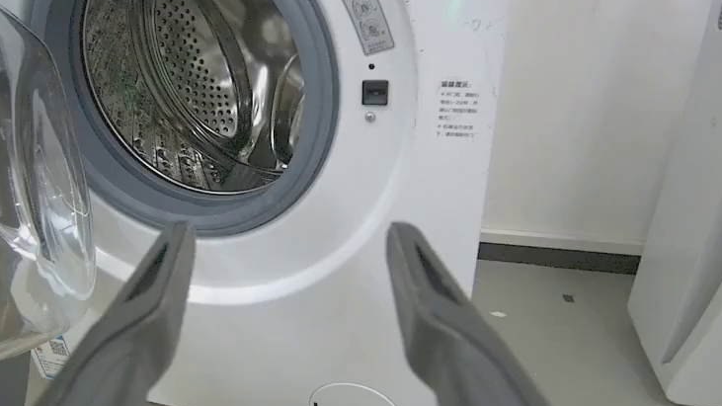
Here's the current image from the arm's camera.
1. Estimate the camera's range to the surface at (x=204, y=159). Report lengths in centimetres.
86.0
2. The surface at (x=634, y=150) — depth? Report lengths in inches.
35.7
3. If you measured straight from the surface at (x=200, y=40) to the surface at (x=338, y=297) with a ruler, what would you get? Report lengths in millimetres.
547
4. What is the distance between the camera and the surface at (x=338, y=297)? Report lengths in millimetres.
509
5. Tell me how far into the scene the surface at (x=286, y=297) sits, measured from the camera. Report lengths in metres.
0.520
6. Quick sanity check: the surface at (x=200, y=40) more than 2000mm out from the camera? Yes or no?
No.
